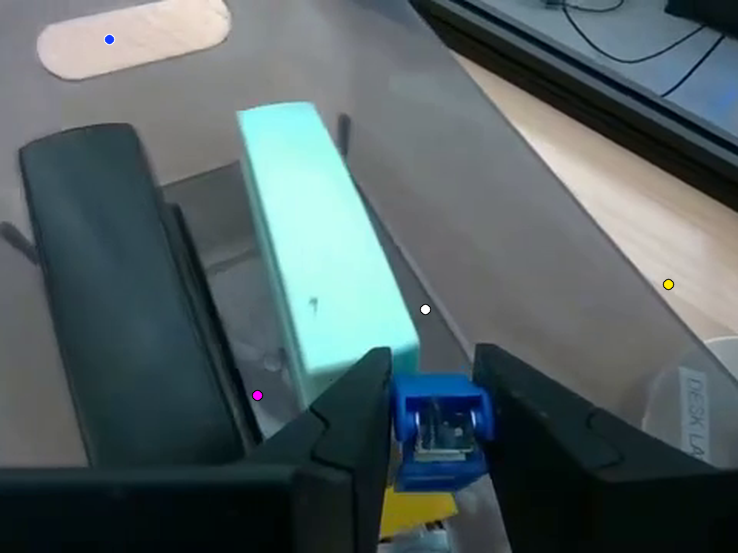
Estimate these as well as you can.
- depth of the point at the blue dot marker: 24 cm
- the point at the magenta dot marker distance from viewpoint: 16 cm
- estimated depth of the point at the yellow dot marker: 20 cm
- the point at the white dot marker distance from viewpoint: 18 cm
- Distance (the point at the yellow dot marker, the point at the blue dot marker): 28 cm
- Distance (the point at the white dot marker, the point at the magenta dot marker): 7 cm
